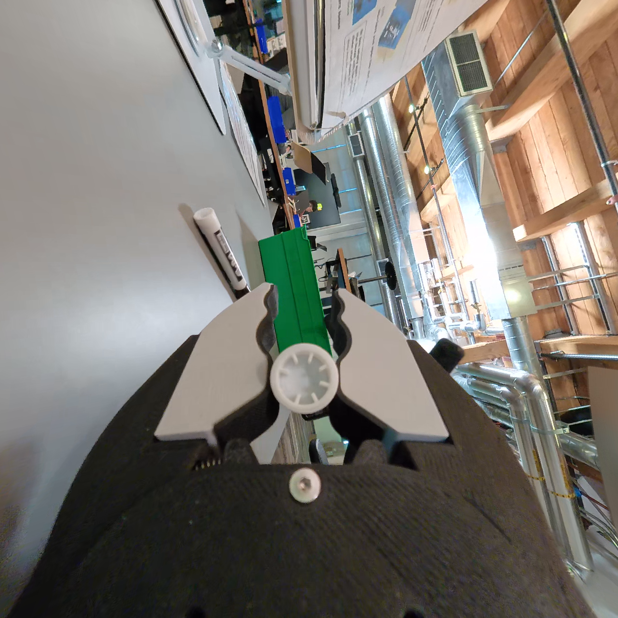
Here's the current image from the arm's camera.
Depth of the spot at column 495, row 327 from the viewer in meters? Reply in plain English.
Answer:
Roughly 3.10 metres from the viewpoint.
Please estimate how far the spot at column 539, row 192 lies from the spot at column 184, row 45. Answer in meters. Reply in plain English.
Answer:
They're about 3.87 metres apart.
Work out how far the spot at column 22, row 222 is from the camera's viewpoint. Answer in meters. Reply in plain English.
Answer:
Approximately 0.09 metres.
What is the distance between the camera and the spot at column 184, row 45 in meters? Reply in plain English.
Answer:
It's about 0.29 metres away.
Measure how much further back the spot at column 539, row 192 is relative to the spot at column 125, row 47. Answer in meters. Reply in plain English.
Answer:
Roughly 2.71 metres farther from the camera.
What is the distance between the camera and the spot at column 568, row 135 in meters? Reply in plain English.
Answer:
It's 2.49 metres away.
